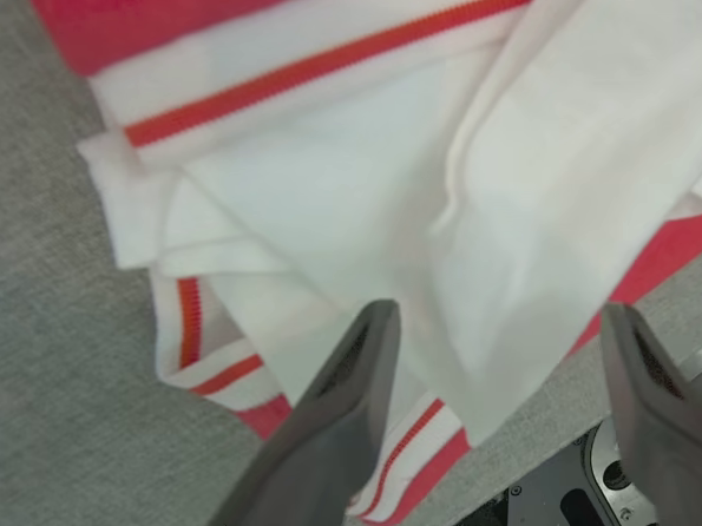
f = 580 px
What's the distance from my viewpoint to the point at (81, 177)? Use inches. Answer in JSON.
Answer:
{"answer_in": 4.7}
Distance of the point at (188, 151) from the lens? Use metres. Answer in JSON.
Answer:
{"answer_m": 0.100}
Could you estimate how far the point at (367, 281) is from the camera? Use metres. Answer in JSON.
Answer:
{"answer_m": 0.116}
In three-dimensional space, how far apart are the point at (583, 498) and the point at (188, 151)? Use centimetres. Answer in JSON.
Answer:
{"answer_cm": 44.6}
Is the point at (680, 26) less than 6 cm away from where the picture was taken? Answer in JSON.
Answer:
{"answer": false}
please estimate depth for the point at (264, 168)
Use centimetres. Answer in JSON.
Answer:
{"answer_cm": 10.4}
